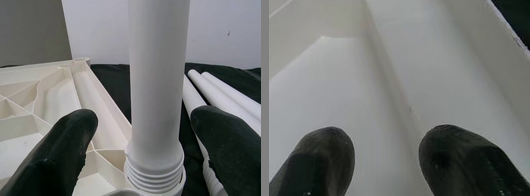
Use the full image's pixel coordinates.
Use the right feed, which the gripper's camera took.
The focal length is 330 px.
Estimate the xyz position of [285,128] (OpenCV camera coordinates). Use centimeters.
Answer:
(-5.8, 1.5, 16.1)

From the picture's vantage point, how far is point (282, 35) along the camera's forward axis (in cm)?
17.6

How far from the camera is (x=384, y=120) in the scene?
0.152 m

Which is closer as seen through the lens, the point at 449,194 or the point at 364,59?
the point at 449,194

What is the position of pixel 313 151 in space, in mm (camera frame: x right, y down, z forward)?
(-20, 12, 73)

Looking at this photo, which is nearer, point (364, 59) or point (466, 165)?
point (466, 165)

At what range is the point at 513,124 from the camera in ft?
0.467

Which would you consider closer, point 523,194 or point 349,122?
point 523,194

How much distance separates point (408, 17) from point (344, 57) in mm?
43

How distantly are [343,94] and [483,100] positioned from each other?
0.067 metres

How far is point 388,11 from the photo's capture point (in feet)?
0.641

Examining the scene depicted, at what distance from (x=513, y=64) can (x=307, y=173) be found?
10.4 centimetres

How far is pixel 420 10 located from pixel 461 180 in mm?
136

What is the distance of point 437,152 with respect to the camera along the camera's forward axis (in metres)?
0.087

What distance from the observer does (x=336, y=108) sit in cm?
16.2

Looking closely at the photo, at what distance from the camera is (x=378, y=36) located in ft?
0.570

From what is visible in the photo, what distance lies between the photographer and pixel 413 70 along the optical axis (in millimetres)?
167
